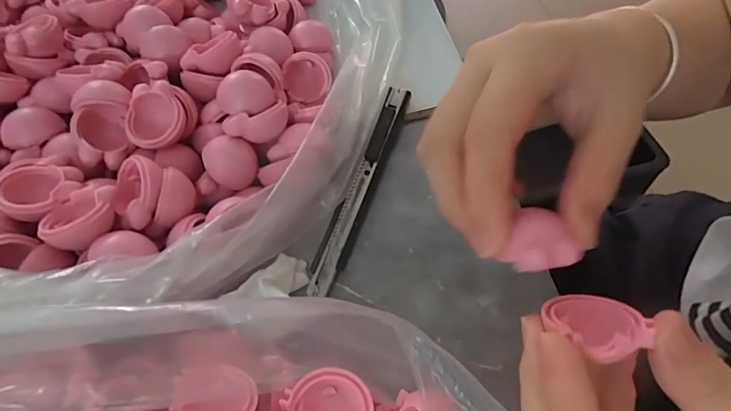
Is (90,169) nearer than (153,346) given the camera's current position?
No

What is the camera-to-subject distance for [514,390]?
0.198 meters

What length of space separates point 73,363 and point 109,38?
0.639ft

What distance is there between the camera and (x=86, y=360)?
0.163 meters

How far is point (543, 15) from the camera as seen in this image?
7.110 feet

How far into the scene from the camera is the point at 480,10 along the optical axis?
2085mm

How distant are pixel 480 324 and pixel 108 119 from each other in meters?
0.212

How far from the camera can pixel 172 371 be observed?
165 millimetres

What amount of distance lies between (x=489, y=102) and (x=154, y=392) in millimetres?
157

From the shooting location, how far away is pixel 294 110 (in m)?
0.251

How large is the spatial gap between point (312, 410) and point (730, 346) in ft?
0.771

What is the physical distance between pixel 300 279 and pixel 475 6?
6.961ft

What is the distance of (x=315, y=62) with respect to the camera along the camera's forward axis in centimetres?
26.6

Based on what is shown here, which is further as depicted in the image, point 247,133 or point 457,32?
point 457,32

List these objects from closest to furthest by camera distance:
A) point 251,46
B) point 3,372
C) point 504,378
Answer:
point 3,372 < point 504,378 < point 251,46

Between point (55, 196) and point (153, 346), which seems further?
point (55, 196)

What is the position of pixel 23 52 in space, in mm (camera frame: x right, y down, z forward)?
(-181, -81, 242)

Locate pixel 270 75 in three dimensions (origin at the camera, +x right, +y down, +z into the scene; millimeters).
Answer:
(-51, -70, 247)

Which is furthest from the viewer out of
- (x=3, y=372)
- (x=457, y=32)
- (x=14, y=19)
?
(x=457, y=32)

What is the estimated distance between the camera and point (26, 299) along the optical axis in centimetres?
16.6

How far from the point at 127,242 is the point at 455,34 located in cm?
215.1

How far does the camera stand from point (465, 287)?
0.223 metres

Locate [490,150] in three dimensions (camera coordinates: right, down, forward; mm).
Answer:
(44, -19, 161)
